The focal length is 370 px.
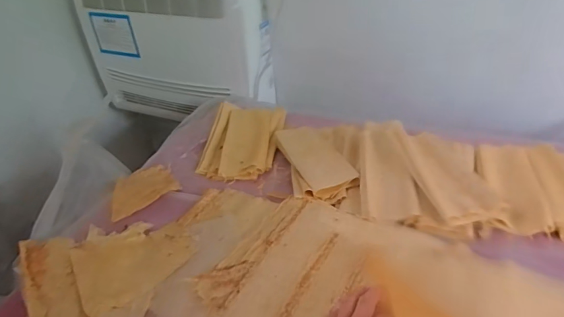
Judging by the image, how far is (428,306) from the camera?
512mm

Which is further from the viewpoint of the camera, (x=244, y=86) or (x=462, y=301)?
(x=244, y=86)

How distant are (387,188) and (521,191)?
24.9 cm

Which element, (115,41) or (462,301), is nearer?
(462,301)

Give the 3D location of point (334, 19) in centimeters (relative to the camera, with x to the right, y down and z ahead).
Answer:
(16.5, -44.0, 113.8)

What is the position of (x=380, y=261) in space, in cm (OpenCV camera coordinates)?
(15.7, 16.4, 59.6)

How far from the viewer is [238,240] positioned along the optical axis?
67.7cm

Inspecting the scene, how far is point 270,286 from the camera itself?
578 millimetres

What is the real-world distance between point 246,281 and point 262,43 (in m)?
0.83

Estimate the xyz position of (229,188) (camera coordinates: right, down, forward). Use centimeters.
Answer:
(-11.5, 6.4, 83.4)

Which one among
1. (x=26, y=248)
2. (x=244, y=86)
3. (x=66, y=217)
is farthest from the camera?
(x=244, y=86)

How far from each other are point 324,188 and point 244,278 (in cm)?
25.1

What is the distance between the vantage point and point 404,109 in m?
1.19

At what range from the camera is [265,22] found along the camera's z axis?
1.17 m

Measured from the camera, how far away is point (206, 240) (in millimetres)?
714

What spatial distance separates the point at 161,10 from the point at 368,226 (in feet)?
3.10

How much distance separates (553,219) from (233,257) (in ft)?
1.81

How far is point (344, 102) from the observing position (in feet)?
4.09

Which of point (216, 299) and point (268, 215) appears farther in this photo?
point (268, 215)

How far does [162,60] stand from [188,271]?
0.87 m

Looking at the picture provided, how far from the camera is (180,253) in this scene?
2.278 ft

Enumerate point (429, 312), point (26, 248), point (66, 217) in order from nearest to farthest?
point (429, 312)
point (26, 248)
point (66, 217)

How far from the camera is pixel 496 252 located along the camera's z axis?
0.57 meters
